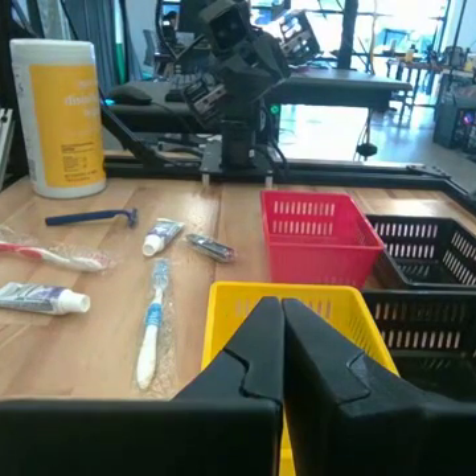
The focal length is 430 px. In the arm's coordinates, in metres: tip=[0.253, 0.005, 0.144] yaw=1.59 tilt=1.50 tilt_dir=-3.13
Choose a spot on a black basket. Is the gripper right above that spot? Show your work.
Black basket: at (438, 259)
Going straight down, the gripper lands: below the picture
Gap right in the picture ≈ 0.219 m
Gap up in the picture ≈ 0.347 m
Picture right, in the arm's axes = (cos(yaw), sin(yaw)) = (cos(1.59), sin(1.59)) = (-0.019, 1.000)
Picture up, in the arm's axes = (-sin(yaw), cos(yaw)) = (-1.000, -0.019)
Move = gap right * picture right + gap up * picture up = 0.219 * (-0.019, 1.000) + 0.347 * (-1.000, -0.019) = (-0.351, 0.212) m
Target = tip + move = (0.253, 0.005) + (-0.351, 0.212) = (-0.098, 0.217) m
Length of the move = sqrt((-0.351)^2 + 0.212^2) = 0.410 m
Lined up (within 0.02 m)? 0.410 >= 0.02, so no
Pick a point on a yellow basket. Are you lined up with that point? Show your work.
Yellow basket: at (335, 302)
Going straight down, the gripper lands: below the picture
Gap right in the picture ≈ 0.064 m
Gap up in the picture ≈ 0.189 m
Picture right, in the arm's axes = (cos(yaw), sin(yaw)) = (cos(1.59), sin(1.59)) = (-0.019, 1.000)
Picture up, in the arm's axes = (-sin(yaw), cos(yaw)) = (-1.000, -0.019)
Move = gap right * picture right + gap up * picture up = 0.064 * (-0.019, 1.000) + 0.189 * (-1.000, -0.019) = (-0.190, 0.060) m
Target = tip + move = (0.253, 0.005) + (-0.190, 0.060) = (0.063, 0.065) m
Length of the move = sqrt((-0.190)^2 + 0.060^2) = 0.199 m
Lined up (within 0.02 m)? 0.199 >= 0.02, so no
